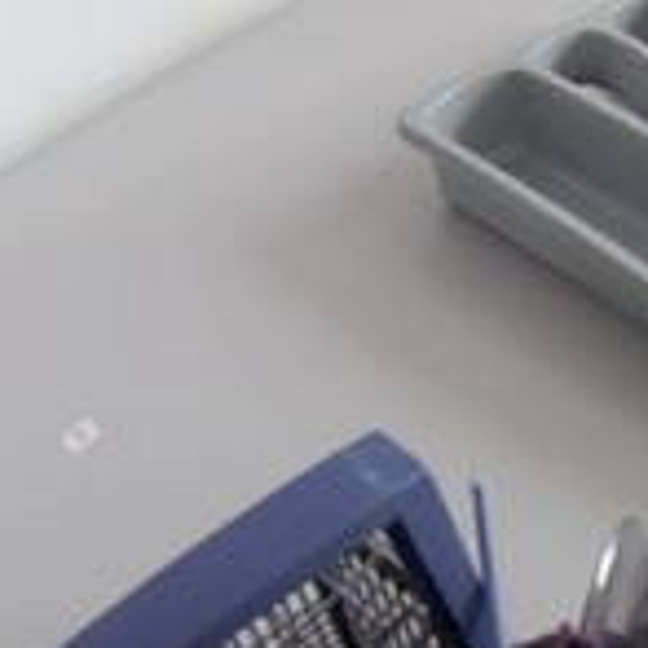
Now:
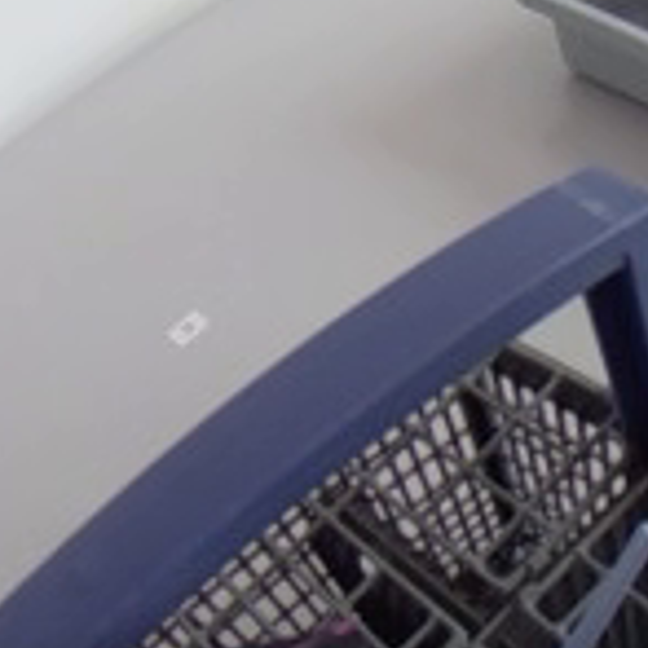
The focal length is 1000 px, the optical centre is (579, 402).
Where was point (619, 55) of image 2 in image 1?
[489, 197]
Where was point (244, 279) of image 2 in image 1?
[132, 392]
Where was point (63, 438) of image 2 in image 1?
out of view
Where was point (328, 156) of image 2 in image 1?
[217, 273]
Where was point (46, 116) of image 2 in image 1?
out of view
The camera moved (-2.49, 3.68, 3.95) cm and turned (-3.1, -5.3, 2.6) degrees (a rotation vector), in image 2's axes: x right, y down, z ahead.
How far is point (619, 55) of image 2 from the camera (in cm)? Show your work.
Match in image 1: (489, 197)
Lens distortion: too large to triangulate
Depth by eye ≈ 47.5 cm
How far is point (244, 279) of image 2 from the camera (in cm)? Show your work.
Match in image 1: (132, 392)
Lens distortion: too large to triangulate
Depth by eye ≈ 46.2 cm
